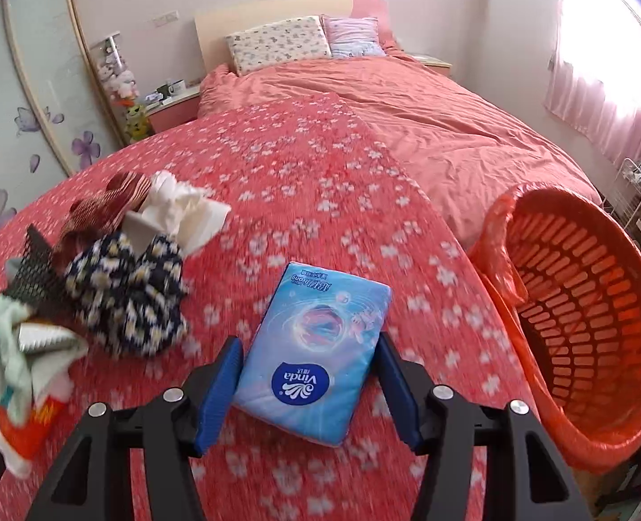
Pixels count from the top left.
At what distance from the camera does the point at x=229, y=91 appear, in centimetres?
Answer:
That's 115.4 centimeters.
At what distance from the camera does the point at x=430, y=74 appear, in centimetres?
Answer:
That's 126.0 centimeters.
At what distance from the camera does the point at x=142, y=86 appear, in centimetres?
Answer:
That's 139.5 centimeters.
